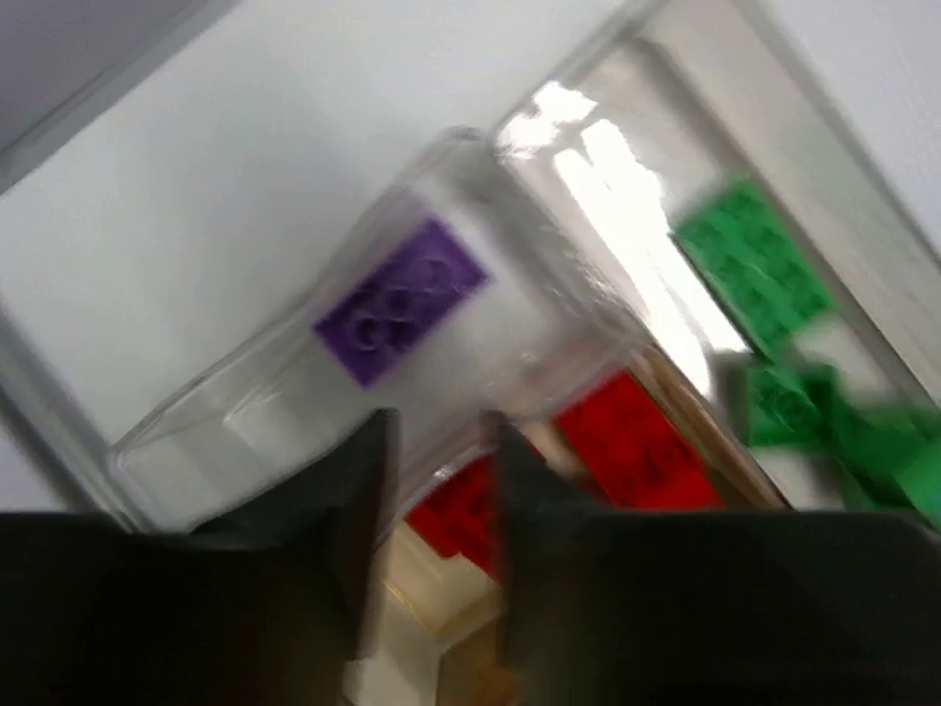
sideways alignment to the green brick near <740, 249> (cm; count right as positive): 10.9
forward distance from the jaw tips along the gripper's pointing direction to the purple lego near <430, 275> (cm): 7.5
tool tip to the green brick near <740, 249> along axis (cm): 8.6
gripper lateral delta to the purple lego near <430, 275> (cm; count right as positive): -0.6
